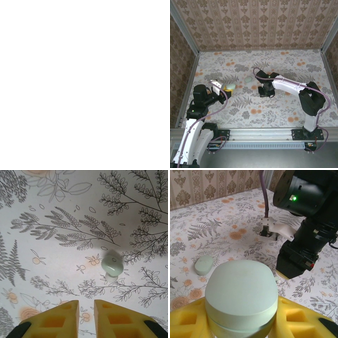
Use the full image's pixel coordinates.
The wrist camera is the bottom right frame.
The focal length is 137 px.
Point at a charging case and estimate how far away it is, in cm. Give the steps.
Location: (241, 292)
Opposite edges: (205, 298), (277, 298)
Size in pixels = 277 - 205 = 72 px
Actual size ≈ 3.5 cm
Depth = focal length * actual size / size in pixels = 137 * 3.5 / 72 = 6.7 cm
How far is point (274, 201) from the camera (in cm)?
22.3
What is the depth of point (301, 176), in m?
0.179
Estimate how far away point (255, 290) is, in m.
0.068
